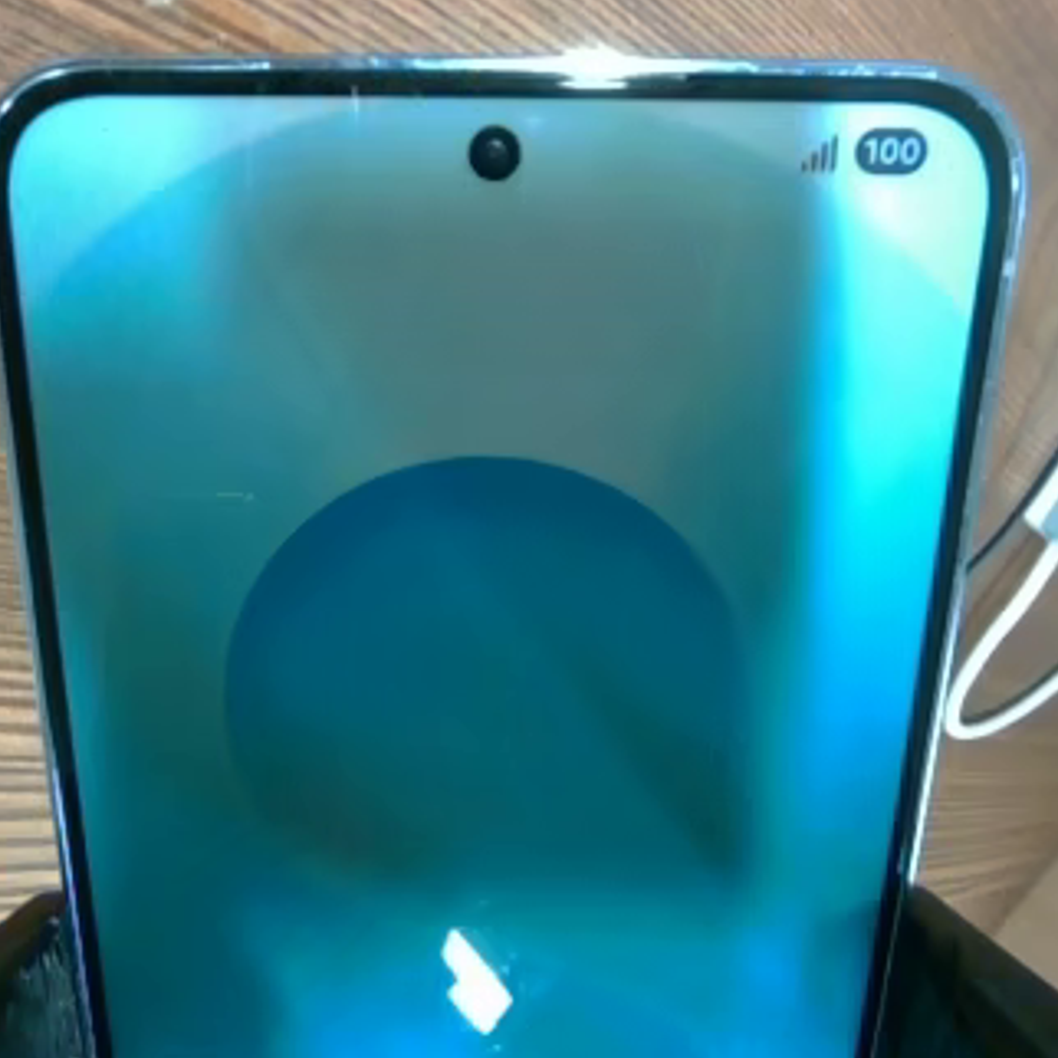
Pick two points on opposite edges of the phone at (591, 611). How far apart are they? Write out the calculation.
True span ≈ 6.9 cm
Opposite edges: (31, 611), (951, 611)
Span in pixels = 951 - 31 = 920 px
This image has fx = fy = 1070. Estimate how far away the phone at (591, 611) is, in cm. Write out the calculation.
Distance = focal length · true span / span in pixels = 1070 · 6.9 / 920 = 8.0 cm
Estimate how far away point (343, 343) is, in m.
0.075
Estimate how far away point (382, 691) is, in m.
0.082
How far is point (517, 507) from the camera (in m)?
0.078
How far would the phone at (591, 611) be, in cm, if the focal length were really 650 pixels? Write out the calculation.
Distance = focal length · true span / span in pixels = 650 · 6.9 / 920 = 4.9 cm
